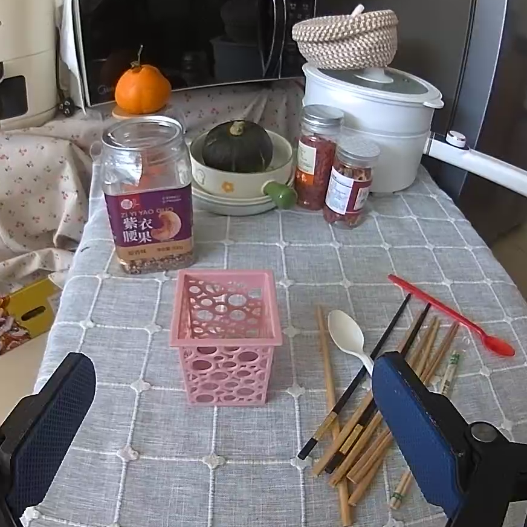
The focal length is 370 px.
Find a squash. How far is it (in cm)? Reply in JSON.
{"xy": [234, 147], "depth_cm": 48.8}
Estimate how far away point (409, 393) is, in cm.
8.5
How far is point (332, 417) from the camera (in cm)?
29.1
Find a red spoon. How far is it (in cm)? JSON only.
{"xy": [493, 343], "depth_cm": 34.8}
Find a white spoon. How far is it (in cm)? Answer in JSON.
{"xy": [345, 332], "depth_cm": 36.3}
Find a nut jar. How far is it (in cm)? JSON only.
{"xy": [147, 171], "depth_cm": 35.9}
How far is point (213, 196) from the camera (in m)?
0.50
